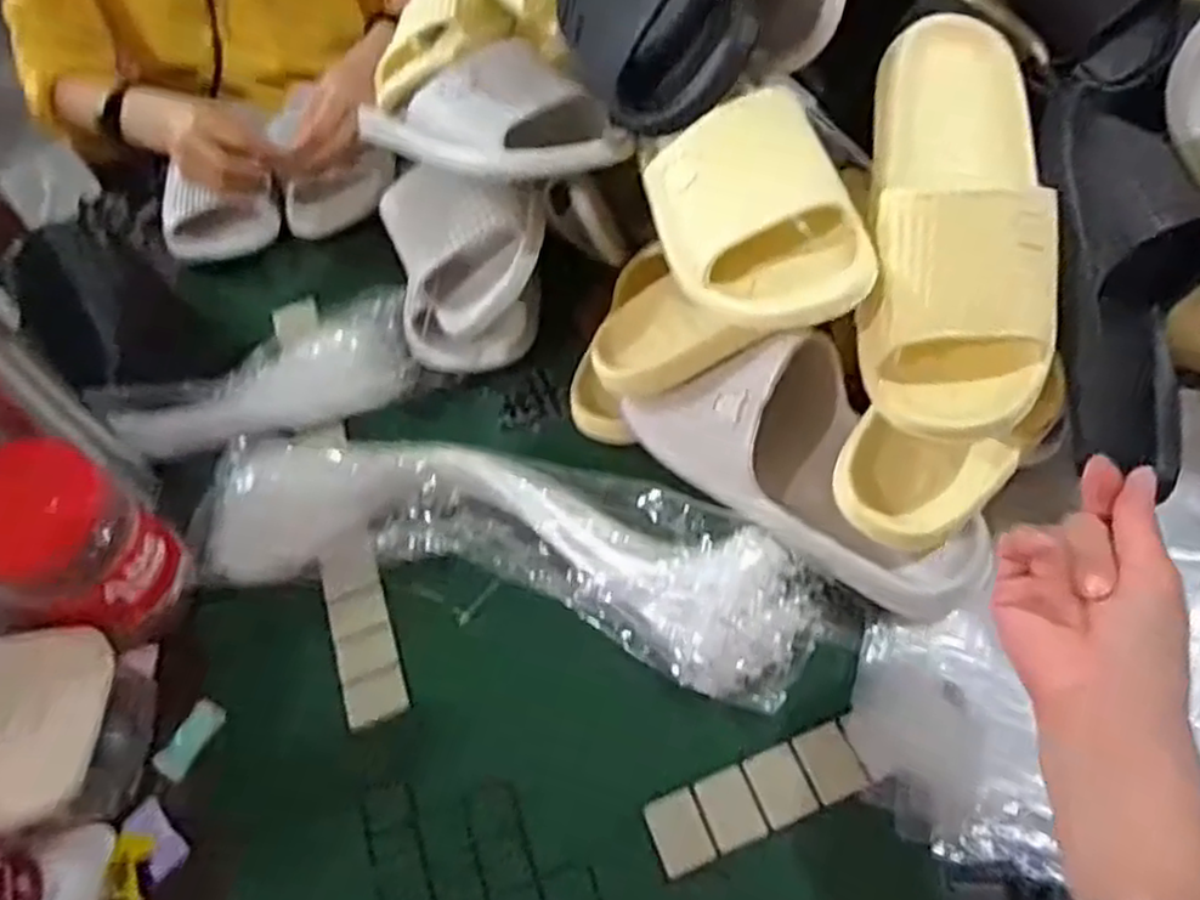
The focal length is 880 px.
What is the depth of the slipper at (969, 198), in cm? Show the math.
Edge pixels: (972, 18), (950, 438)
Real size across the view: about 23.6 cm
Apparent size = sqrt((972 - 950)^2 + (438 - 18)^2) = 421 px
Distance from the camera = focal length * real size / apparent size = 880 * 23.6 / 421 = 49.3 cm
